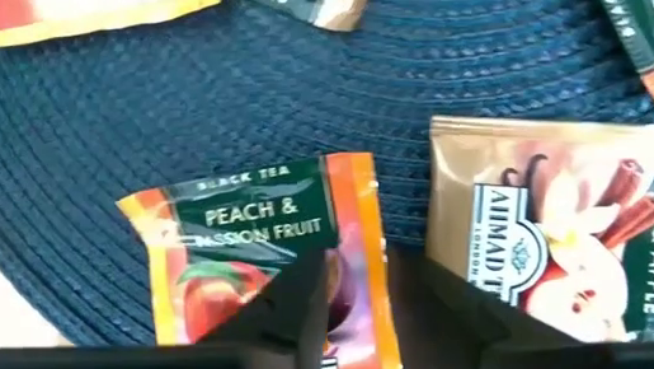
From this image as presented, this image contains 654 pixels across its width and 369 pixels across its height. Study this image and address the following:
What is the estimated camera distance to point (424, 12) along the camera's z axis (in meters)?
0.079

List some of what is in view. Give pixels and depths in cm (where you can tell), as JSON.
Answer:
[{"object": "gold vanilla sachet", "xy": [572, 243]}, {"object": "orange peach sachet", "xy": [260, 256], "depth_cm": 8.6}]

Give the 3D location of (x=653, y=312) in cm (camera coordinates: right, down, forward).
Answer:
(6.3, 2.5, 7.9)

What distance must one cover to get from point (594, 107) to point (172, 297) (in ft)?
0.311

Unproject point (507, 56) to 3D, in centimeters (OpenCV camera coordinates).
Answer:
(3.5, -2.5, 8.0)

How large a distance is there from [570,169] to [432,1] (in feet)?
0.138

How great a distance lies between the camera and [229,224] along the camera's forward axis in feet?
0.280

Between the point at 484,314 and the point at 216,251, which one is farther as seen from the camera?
the point at 216,251

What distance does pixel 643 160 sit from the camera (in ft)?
0.257

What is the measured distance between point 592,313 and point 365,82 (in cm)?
6.4

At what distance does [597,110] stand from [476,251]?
3.6 centimetres

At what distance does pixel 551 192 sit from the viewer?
0.262ft

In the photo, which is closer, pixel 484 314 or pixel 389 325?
pixel 484 314

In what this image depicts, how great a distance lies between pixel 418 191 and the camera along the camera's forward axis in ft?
0.274

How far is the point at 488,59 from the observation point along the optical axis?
0.262 ft

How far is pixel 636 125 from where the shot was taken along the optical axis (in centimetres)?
7.9

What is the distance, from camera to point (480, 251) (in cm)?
8.1
